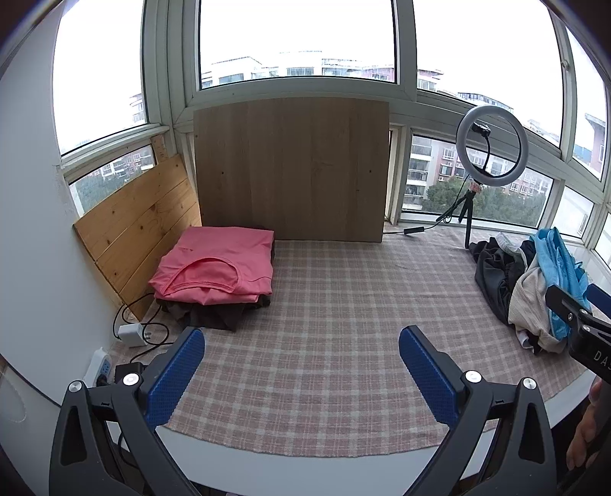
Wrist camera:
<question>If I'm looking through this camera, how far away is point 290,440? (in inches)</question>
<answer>10.6 in</answer>
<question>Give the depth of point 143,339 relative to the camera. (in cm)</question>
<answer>38.7 cm</answer>
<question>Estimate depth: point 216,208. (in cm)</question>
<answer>66.0 cm</answer>
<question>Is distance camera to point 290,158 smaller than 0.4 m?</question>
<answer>No</answer>
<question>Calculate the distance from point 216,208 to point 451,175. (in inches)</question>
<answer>31.5 in</answer>
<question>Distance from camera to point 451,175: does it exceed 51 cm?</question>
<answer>Yes</answer>
